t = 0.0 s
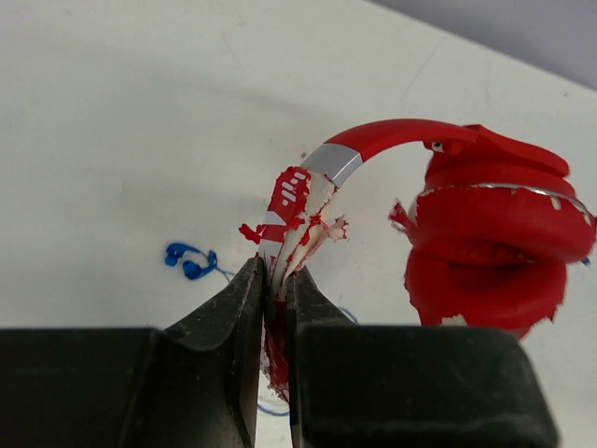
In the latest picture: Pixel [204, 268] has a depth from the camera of 35.4 cm.
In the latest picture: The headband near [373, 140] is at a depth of 13.2 cm.
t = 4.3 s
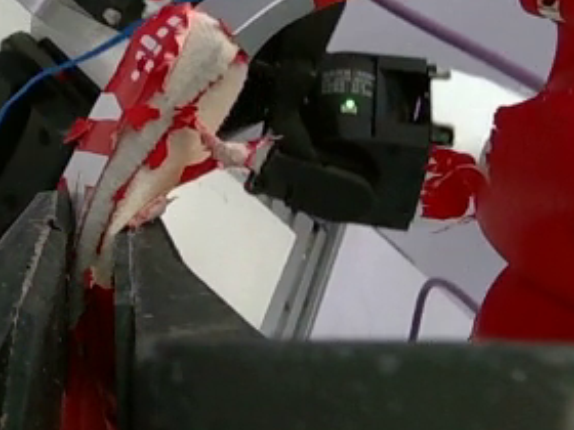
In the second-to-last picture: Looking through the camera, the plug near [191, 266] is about 34.7 cm away.
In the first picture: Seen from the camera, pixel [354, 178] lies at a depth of 40.3 cm.
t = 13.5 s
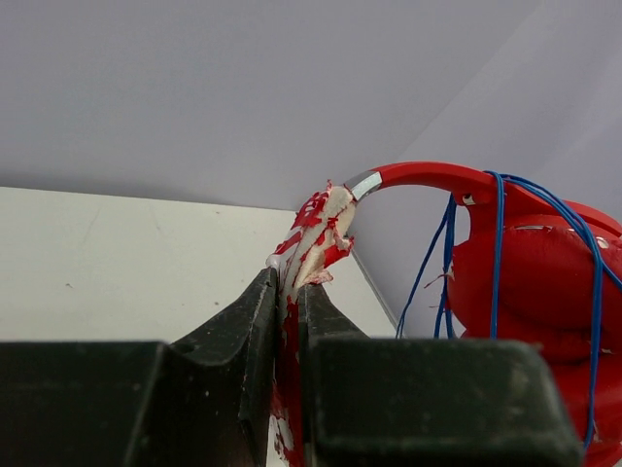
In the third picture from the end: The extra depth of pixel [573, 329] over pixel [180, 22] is 9.5 cm.
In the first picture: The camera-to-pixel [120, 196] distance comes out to 34.0 cm.
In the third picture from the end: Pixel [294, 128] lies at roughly 39.0 cm from the camera.
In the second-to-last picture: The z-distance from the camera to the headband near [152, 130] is 12.2 cm.
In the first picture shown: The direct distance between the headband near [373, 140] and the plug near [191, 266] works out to 25.7 cm.
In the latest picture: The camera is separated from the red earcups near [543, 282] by 15.7 cm.
